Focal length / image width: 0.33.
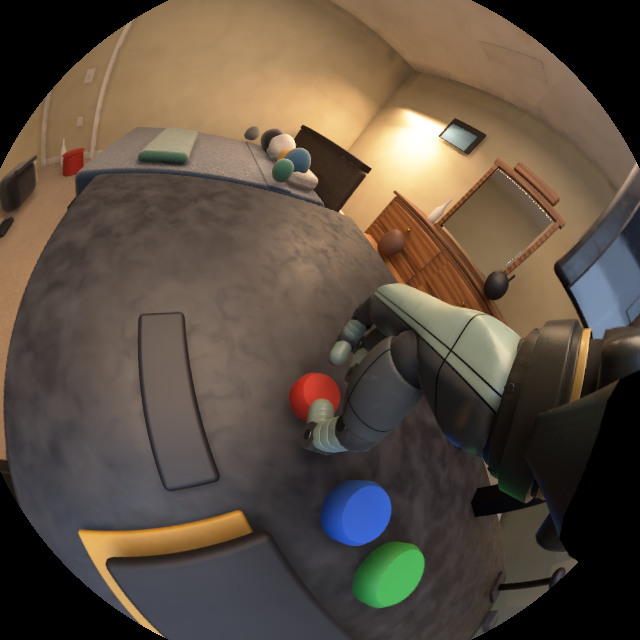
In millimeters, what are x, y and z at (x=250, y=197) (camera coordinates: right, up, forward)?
(-149, 263, 390)

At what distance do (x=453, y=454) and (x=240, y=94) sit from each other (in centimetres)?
319.9

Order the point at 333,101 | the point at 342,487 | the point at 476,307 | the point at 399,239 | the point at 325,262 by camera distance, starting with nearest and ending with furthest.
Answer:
the point at 342,487
the point at 325,262
the point at 476,307
the point at 399,239
the point at 333,101

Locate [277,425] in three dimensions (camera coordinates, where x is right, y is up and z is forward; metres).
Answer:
(-0.041, -0.101, 0.184)

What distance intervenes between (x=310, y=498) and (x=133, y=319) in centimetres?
24.5

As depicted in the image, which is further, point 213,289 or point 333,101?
point 333,101

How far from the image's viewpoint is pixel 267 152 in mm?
1725

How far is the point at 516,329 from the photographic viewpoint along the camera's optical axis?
1235 mm

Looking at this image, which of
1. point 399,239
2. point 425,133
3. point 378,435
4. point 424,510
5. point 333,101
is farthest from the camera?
point 333,101

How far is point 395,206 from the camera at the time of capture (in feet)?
4.577

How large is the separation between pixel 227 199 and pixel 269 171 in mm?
1502

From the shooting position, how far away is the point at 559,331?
33mm

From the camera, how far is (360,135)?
228.1 cm

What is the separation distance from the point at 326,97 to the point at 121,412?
129.82 inches

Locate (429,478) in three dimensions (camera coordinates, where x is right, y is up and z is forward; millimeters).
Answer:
(166, -241, 231)

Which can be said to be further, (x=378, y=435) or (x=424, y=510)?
(x=424, y=510)

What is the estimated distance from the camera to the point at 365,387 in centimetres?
9.3

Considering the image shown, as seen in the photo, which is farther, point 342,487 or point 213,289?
point 213,289

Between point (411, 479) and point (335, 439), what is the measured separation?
21.6 centimetres

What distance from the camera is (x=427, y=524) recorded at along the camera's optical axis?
0.585ft

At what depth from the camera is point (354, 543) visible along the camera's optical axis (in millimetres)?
118

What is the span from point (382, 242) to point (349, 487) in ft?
4.706

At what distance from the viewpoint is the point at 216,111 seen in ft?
4.560
